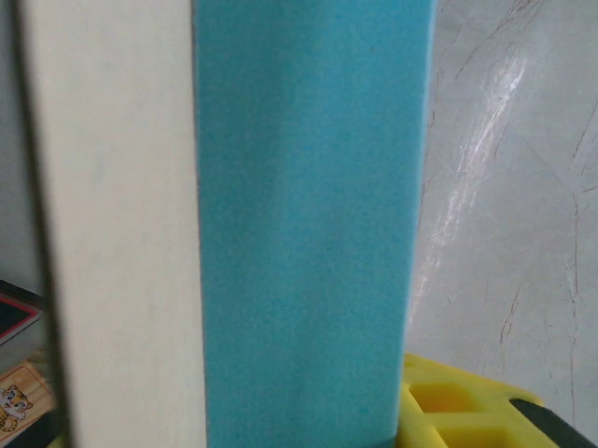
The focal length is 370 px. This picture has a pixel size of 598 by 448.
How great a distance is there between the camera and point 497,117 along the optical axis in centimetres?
17.1

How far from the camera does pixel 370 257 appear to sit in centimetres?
5.9

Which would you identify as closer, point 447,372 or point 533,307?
point 447,372

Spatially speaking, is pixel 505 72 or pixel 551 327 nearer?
pixel 505 72

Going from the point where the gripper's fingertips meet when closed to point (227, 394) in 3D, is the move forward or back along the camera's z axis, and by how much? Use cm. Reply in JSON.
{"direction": "back", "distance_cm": 3.2}

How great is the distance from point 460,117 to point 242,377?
0.159m

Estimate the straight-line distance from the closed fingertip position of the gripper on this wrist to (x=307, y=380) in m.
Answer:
0.032

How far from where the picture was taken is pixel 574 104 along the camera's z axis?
170 millimetres

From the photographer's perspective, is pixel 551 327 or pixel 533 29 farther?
pixel 551 327

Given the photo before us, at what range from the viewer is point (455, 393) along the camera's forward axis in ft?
0.227

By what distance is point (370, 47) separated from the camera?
0.053 meters

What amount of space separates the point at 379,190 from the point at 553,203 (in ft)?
0.553

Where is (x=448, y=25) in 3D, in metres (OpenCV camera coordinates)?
(0.069, -0.089, 0.162)

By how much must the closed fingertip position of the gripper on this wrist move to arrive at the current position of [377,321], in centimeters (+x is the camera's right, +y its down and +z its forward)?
(1.3, -1.9, -3.2)

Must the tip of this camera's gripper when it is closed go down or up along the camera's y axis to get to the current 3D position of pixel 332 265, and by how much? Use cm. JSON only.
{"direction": "up", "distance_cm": 2.9}

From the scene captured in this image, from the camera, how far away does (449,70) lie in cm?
16.6

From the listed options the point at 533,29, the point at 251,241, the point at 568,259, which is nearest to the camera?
the point at 251,241

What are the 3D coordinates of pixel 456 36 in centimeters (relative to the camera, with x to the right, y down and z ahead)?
(7.3, -8.5, 16.3)

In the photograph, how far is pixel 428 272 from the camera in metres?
0.186

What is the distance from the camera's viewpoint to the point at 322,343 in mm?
61

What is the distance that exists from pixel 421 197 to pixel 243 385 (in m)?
0.141

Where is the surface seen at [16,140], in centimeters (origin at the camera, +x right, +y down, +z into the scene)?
(-12.8, -3.9, 16.7)

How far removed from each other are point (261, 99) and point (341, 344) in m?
0.041

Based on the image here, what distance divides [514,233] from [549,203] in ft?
0.073

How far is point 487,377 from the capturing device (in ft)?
0.653

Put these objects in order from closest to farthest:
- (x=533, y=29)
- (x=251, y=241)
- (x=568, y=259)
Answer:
(x=251, y=241)
(x=533, y=29)
(x=568, y=259)

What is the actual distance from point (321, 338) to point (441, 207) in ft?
0.456
